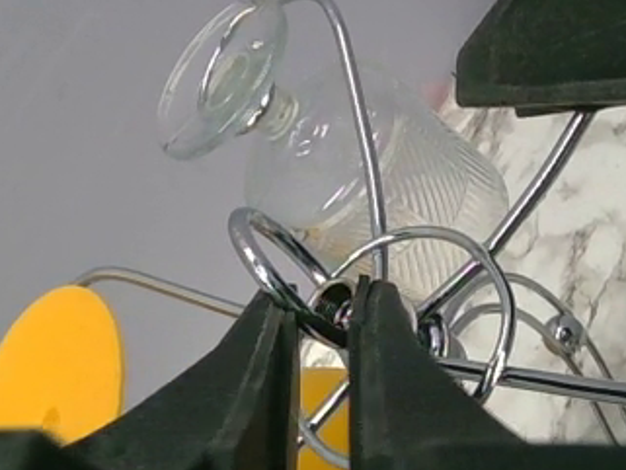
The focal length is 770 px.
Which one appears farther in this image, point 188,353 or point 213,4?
point 188,353

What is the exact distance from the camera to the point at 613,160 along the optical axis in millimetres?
537

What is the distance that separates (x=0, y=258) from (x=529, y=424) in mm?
357

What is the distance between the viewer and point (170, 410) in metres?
0.09

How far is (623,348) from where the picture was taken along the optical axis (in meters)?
0.47

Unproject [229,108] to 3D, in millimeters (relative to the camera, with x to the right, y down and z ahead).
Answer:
(-25, -38, 227)

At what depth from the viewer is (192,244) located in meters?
0.58

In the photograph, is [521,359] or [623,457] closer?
[623,457]

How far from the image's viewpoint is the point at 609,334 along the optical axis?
1.568 ft

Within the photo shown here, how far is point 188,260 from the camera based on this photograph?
586 millimetres

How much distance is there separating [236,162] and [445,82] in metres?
0.23

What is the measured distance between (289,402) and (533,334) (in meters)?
0.42

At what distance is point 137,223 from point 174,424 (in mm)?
486

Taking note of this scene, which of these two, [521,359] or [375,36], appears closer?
[521,359]

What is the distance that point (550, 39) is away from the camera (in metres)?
0.14

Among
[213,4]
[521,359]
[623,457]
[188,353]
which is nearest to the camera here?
[623,457]

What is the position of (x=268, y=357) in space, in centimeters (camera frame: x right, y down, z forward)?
(-0.6, 1.6, 10.4)

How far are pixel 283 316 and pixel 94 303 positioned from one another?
0.11 m

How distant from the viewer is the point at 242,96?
22.6cm

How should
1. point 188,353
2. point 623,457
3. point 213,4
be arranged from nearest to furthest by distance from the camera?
1. point 623,457
2. point 213,4
3. point 188,353

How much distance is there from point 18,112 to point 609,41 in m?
0.43

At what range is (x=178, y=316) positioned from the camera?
0.59 metres

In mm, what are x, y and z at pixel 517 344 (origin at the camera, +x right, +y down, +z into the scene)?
(141, 75, 522)
